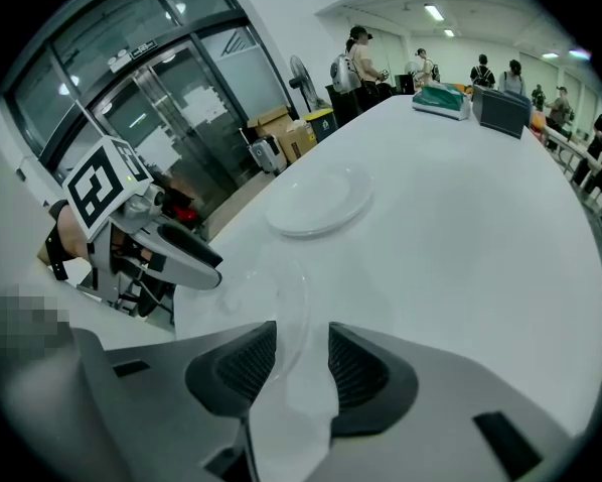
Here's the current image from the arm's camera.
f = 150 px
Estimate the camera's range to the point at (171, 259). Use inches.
About 4.2 in
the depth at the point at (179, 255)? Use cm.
About 11.6 cm
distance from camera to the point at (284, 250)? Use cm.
About 18.1 cm
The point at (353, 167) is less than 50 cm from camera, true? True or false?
True
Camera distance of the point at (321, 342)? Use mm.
About 109 mm
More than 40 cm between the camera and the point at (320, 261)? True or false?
False
